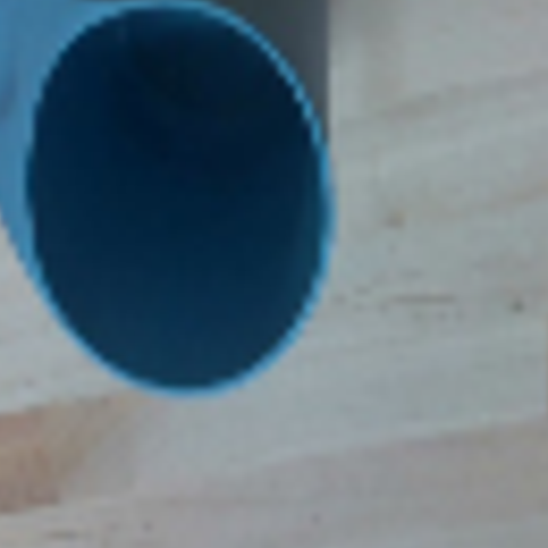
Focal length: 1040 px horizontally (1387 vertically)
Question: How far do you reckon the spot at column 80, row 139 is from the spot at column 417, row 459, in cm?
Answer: 18.1 cm

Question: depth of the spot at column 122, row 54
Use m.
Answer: 0.347 m

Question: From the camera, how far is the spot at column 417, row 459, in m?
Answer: 0.418 m

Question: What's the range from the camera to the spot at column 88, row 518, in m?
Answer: 0.435 m

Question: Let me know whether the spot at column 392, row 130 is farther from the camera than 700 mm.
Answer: no

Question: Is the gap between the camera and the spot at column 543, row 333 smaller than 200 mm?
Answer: no

